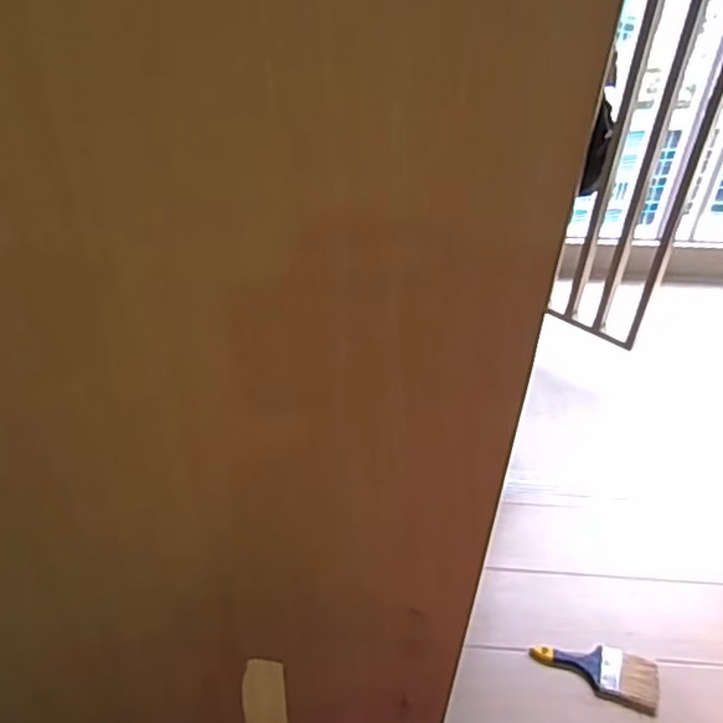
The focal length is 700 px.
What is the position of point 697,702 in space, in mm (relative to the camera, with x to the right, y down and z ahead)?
(629, 643, 1313)

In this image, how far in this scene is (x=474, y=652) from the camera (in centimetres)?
138.6

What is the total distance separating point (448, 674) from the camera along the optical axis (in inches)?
16.78

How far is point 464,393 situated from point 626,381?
1811 millimetres

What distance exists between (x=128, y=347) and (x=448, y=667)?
454 mm

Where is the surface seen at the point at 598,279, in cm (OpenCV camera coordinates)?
(64.3, -21.6, 196.9)

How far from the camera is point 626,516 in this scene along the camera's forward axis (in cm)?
169.1

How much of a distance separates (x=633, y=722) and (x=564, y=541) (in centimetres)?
44.6

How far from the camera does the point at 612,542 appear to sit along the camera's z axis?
1.683 m

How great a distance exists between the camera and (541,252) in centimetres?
23.5

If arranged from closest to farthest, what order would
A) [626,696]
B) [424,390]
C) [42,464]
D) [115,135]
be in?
[424,390] → [42,464] → [115,135] → [626,696]

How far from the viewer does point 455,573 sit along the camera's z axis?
1.155ft

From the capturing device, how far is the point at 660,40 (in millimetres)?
1795

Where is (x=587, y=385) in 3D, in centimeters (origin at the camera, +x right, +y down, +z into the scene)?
(62.1, 7.2, 197.4)

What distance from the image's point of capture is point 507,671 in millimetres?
1373

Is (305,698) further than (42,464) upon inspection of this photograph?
No

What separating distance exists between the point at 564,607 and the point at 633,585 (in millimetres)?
146

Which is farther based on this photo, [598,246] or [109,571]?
[598,246]

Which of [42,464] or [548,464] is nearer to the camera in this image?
[42,464]

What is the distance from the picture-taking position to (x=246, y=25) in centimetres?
81.8

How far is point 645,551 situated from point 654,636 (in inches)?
11.08

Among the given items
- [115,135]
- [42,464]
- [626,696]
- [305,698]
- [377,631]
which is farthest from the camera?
[626,696]

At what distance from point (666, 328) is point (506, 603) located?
926 millimetres
